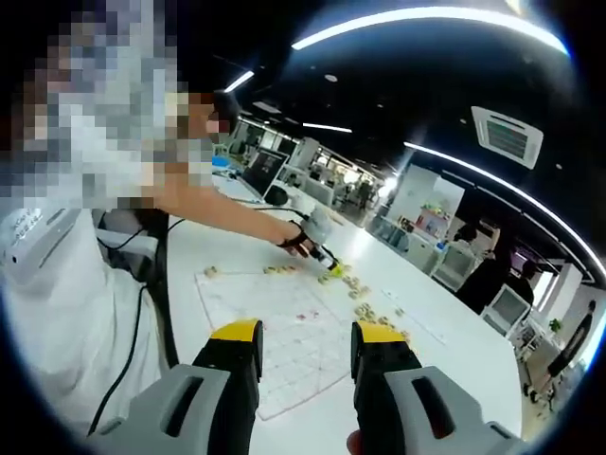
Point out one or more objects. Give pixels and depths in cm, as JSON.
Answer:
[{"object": "paper chessboard", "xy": [284, 346], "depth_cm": 27.3}]

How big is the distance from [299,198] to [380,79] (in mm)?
2447

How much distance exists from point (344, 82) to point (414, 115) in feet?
4.201

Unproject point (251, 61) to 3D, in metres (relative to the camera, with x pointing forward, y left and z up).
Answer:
(2.633, 1.017, 3.127)

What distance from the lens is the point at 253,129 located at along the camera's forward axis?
480.9 centimetres

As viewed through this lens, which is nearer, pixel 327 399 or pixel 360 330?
pixel 360 330

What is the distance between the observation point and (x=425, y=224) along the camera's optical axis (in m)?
3.571

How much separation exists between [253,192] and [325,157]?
180.22 inches

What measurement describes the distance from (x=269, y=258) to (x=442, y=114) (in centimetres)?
312.8

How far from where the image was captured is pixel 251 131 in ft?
15.786

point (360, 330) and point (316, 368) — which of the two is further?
point (316, 368)

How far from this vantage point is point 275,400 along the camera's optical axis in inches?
7.01

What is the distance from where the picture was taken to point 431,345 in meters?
0.383

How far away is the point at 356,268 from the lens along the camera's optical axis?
0.690 metres

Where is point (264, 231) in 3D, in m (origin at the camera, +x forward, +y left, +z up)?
(0.449, 0.094, -0.006)

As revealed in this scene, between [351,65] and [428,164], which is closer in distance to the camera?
[351,65]

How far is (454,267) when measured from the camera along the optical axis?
203.0cm

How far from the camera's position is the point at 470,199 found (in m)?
3.862
